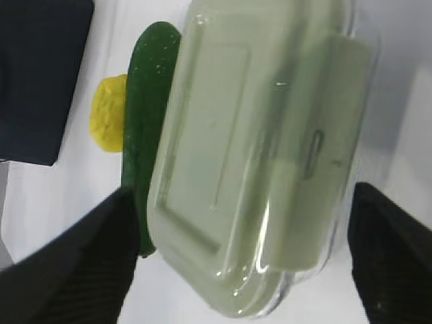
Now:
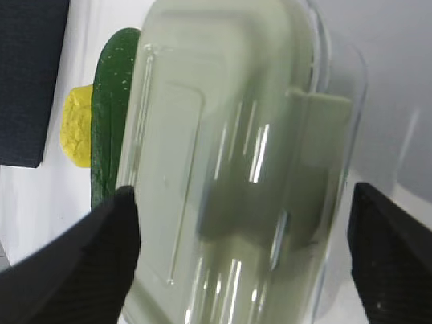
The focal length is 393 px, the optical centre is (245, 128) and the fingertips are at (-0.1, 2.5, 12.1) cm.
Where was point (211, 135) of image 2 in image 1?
[254, 77]
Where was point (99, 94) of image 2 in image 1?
[135, 77]
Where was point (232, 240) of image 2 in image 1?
[272, 161]
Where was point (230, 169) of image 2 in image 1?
[273, 101]
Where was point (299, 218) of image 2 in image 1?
[330, 137]
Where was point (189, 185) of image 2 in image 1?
[236, 122]
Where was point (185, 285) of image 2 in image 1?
[229, 206]
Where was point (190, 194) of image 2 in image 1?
[237, 129]
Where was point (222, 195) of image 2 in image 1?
[265, 123]
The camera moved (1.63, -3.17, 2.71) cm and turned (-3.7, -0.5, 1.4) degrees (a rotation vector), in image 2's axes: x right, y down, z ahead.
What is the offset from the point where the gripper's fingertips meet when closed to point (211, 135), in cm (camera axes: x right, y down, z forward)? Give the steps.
In image 1: (254, 77)
Lens distortion: small
Corrected for the turn = (254, 77) rotated by (3.7, 0.5, -1.4) degrees = (256, 51)
Disparity in y = 51 - 135 = -84 px
Pixels from centre = 51 - 128 = -77 px
Depth = (focal length · move down - pixels from centre · move ahead) / disparity = (393 · (-3.17) - (-77) · 2.71) / (-84) = (-1245.81 - (-208.67)) / (-84) = -1037.14 / (-84) = 12.3 cm
Right of the camera = (x - centre x) · depth / focal length = (211 - 245) · 12.3 / 393 = -1.1 cm
Down from the camera = (y - centre y) · depth / focal length = (135 - 128) · 12.3 / 393 = 0.2 cm
From the fingertips = (right, down, depth) - fingertips = (-1.1, 0.2, 12.3) - (-0.1, 2.5, 12.1) = (-1.0, -2.3, 0.2) cm
Between the fingers? no
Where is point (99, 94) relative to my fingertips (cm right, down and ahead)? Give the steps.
In image 1: (135, 77)
Lens distortion: small
Corrected for the turn = (135, 77) rotated by (3.7, 0.5, -1.4) degrees = (136, 54)
Disparity in y = 54 - 94 = -40 px
Pixels from centre = 54 - 128 = -74 px
Depth = (focal length · move down - pixels from centre · move ahead) / disparity = (393 · (-3.17) - (-74) · 2.71) / (-40) = (-1245.81 - (-200.54)) / (-40) = -1045.27 / (-40) = 26.1 cm
Right of the camera = (x - centre x) · depth / focal length = (99 - 245) · 26.1 / 393 = -9.7 cm
Down from the camera = (y - centre y) · depth / focal length = (94 - 128) · 26.1 / 393 = -2.3 cm
From the fingertips = (right, down, depth) - fingertips = (-9.7, -2.3, 26.1) - (-0.1, 2.5, 12.1) = (-9.6, -4.8, 14.0) cm
Between the fingers? no
